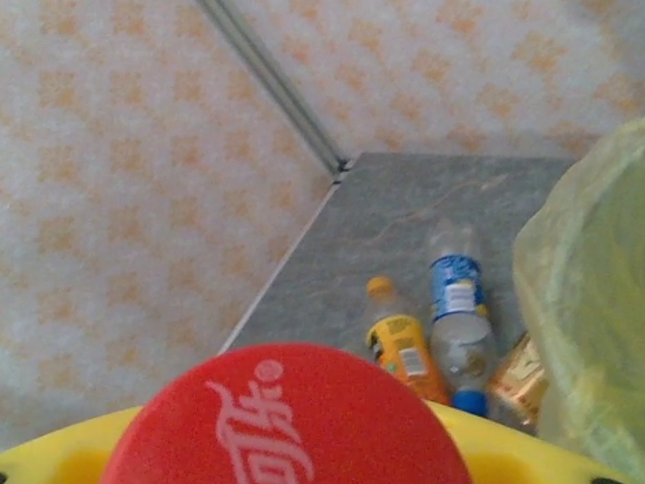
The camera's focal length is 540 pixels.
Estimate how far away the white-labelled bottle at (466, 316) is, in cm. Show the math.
Actual size ≈ 5.3 cm
Endpoints: (434, 318), (488, 316)
Size in the image = √((488 - 434)² + (318 - 316)²) = 54 px
Distance = focal length × actual size / size in the image = 540 × 5.3 / 54 = 53.0 cm
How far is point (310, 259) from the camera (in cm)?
82.7
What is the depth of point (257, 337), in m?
0.779
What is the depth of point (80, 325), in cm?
74.0
